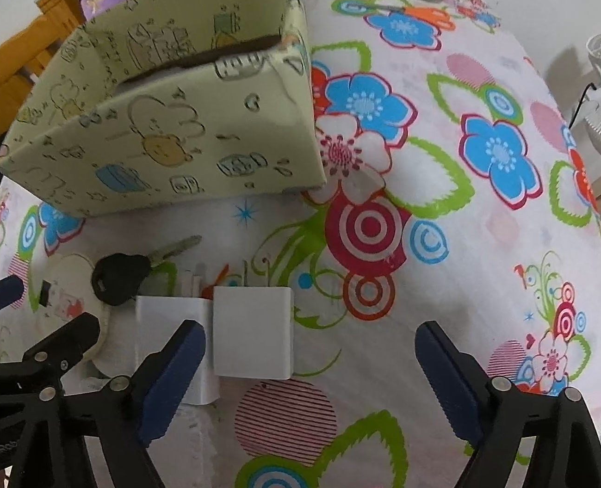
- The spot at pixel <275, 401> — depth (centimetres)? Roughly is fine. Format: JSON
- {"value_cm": 14}
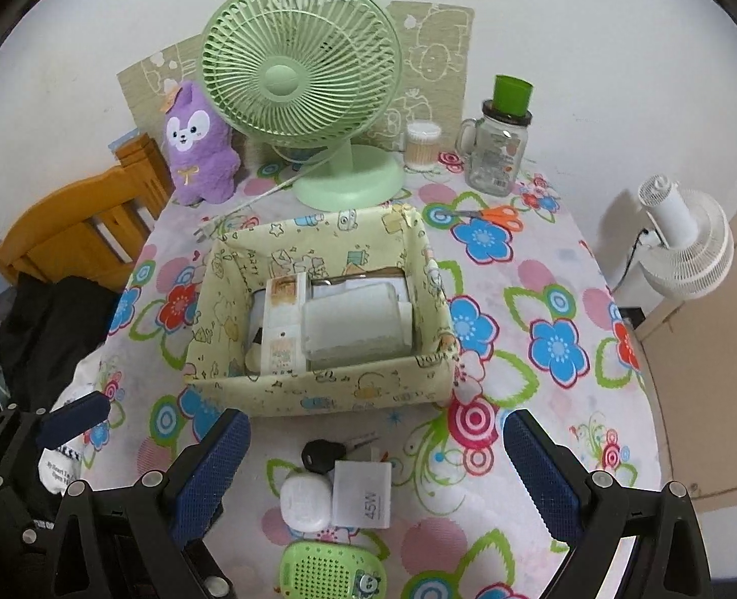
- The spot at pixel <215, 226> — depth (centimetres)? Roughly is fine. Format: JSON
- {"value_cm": 43}
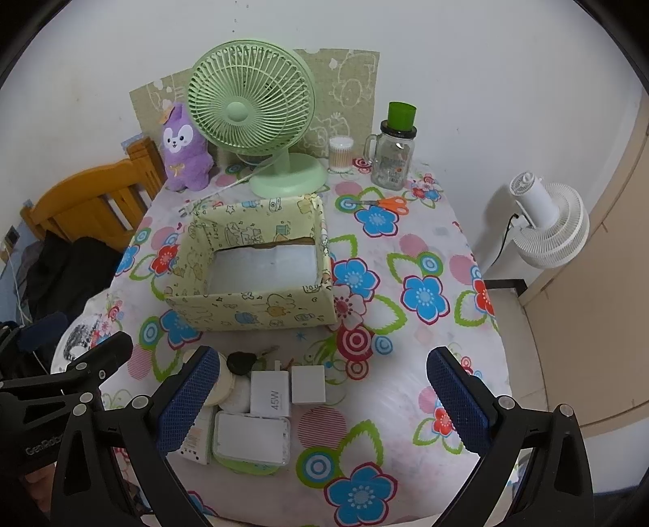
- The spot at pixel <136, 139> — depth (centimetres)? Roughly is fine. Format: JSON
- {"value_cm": 46}
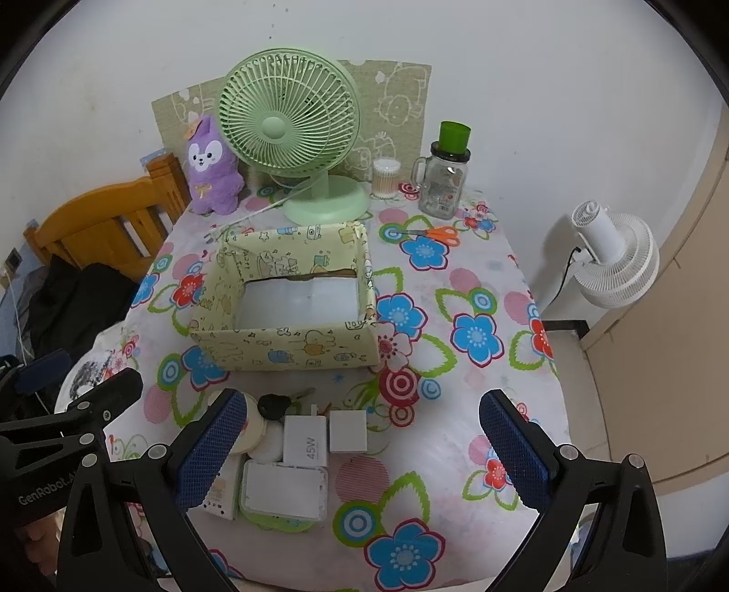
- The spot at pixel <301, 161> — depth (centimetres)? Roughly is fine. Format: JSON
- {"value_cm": 36}
